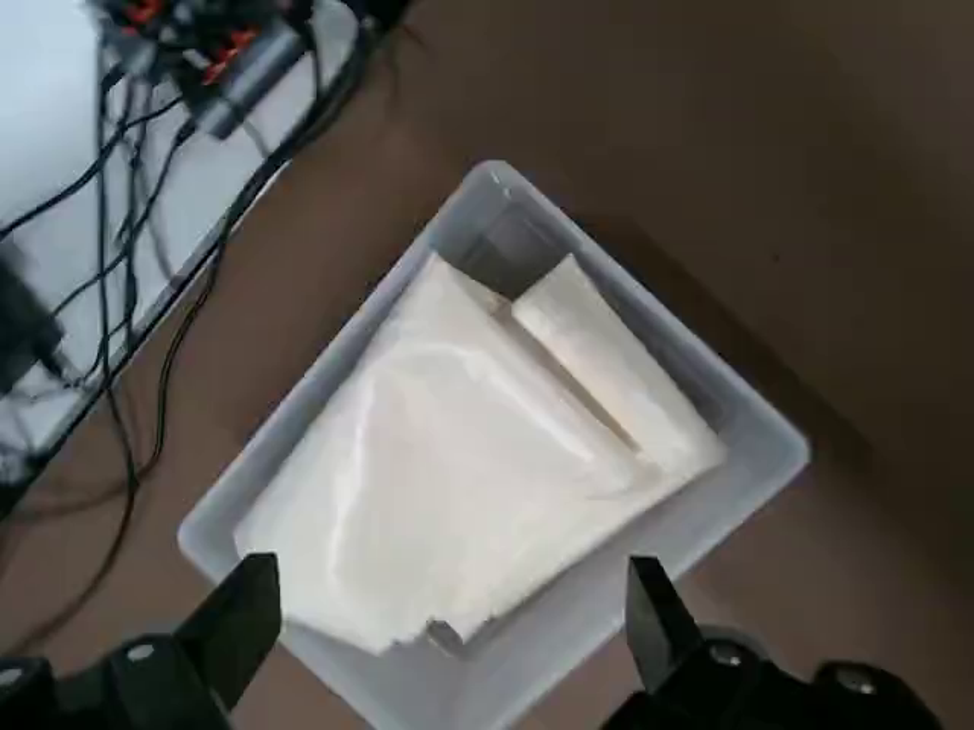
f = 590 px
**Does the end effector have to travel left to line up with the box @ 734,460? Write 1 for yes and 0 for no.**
0

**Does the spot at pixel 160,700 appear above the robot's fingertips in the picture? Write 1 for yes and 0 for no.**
0.

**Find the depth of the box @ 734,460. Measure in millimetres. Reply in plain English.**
Somewhere near 378 millimeters.

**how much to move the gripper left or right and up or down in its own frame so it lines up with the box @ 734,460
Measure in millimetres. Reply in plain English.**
It's 161 millimeters to the right and 33 millimeters down in the gripper's frame.

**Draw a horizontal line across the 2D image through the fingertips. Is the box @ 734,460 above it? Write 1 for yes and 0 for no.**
1.

